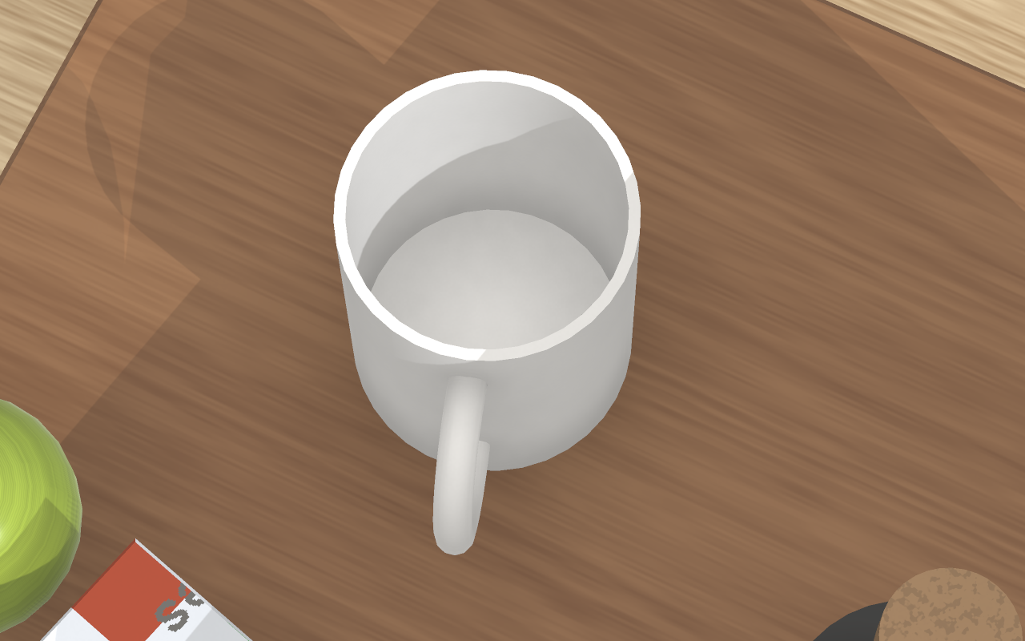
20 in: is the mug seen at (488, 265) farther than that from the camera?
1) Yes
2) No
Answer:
1
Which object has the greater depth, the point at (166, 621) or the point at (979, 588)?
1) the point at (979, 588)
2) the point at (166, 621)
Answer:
2
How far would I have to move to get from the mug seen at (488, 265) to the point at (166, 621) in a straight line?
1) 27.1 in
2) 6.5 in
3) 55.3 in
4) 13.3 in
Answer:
2
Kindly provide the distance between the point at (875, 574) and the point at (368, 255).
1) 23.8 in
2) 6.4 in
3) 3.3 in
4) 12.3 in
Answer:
2
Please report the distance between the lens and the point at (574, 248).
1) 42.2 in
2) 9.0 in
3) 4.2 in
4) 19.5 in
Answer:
1
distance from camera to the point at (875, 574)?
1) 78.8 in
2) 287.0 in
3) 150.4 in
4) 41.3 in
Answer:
4
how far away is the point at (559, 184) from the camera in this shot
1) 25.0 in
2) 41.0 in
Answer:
2
